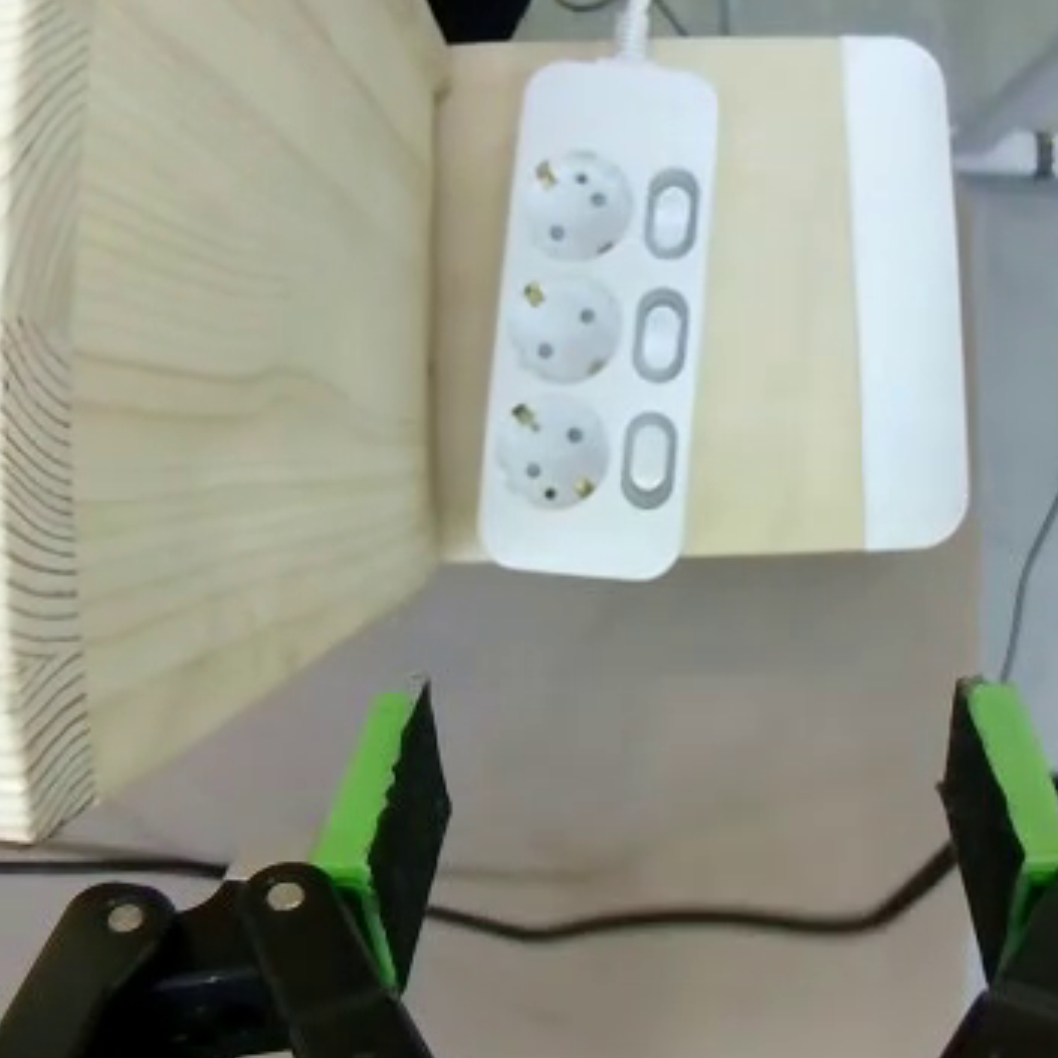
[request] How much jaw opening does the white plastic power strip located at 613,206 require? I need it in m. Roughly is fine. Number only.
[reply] 0.07
